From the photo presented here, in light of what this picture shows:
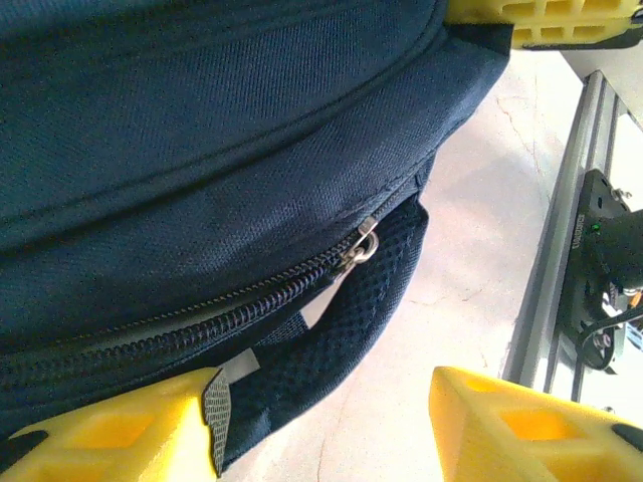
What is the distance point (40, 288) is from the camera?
0.234 ft

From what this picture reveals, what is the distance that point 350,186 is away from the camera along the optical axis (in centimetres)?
9.2

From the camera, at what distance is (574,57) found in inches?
20.46

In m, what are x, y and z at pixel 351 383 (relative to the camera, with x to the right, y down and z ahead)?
(0.013, 0.067, 0.184)

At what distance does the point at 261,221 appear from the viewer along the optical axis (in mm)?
83

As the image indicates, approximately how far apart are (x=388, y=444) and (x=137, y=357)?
0.144 meters

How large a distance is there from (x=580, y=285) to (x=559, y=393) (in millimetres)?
90

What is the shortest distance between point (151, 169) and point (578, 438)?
88 millimetres

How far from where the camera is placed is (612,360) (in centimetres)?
29.9

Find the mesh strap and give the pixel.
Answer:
[372, 312]

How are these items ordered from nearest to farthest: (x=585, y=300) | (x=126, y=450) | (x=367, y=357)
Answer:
1. (x=126, y=450)
2. (x=367, y=357)
3. (x=585, y=300)

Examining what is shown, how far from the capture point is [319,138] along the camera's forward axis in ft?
0.298

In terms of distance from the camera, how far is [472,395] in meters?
0.075

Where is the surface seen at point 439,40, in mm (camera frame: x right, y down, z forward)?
(37, -62, 123)

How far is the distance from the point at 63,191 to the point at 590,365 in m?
0.343

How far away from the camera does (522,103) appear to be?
368 mm

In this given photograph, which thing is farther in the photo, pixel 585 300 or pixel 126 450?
pixel 585 300
